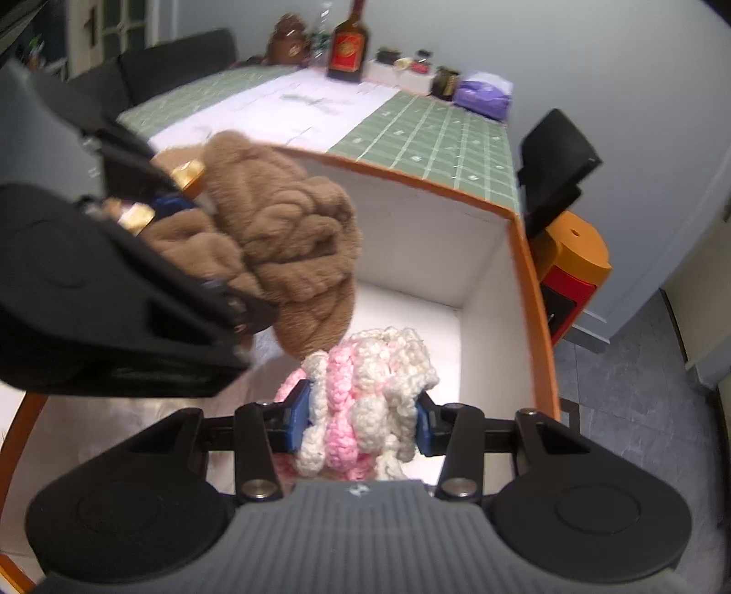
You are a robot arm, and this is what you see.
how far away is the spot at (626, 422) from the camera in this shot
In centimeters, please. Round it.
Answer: About 112 centimeters.
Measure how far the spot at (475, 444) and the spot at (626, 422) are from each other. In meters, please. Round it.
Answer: About 1.63 meters.
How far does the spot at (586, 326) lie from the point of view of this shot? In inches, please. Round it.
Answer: About 51 inches.
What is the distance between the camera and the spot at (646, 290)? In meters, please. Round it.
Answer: About 1.04 meters.
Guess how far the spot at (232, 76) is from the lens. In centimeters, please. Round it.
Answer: About 71 centimeters.
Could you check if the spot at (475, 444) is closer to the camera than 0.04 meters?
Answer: No.
